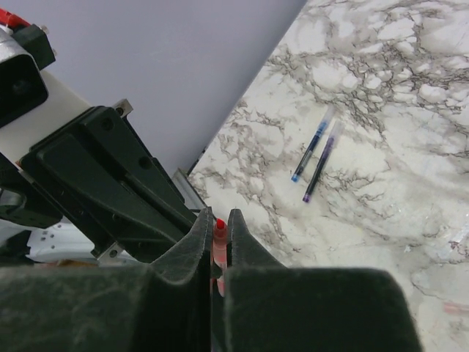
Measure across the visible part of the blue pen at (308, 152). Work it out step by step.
Actual size ≈ 14.4 cm
Opposite edges: (294, 181), (333, 106)
Apparent size = √((333 - 294)² + (181 - 106)²) = 85 px
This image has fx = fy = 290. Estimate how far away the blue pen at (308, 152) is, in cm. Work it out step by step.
Distance from the camera = focal length · actual size / apparent size = 290 · 14.4 / 85 = 49.1 cm
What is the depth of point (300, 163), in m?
0.49
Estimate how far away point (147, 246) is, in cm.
20.7
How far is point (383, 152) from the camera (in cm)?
40.4
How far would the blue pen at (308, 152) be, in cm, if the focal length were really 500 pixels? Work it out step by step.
Distance from the camera = focal length · actual size / apparent size = 500 · 14.4 / 85 = 84.7 cm
